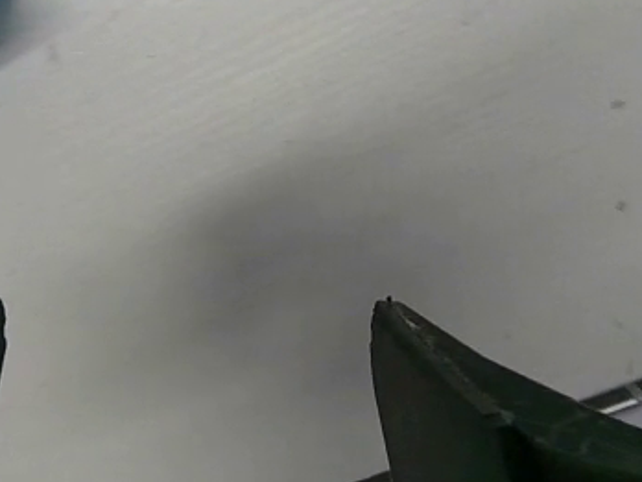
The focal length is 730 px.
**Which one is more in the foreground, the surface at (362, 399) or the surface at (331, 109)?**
Between the surface at (362, 399) and the surface at (331, 109), the one more in the foreground is the surface at (331, 109).

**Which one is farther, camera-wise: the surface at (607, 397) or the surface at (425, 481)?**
Of the surface at (607, 397) and the surface at (425, 481), the more remote from the camera is the surface at (607, 397).

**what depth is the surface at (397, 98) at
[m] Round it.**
The camera is separated from the surface at (397, 98) by 0.25 m.

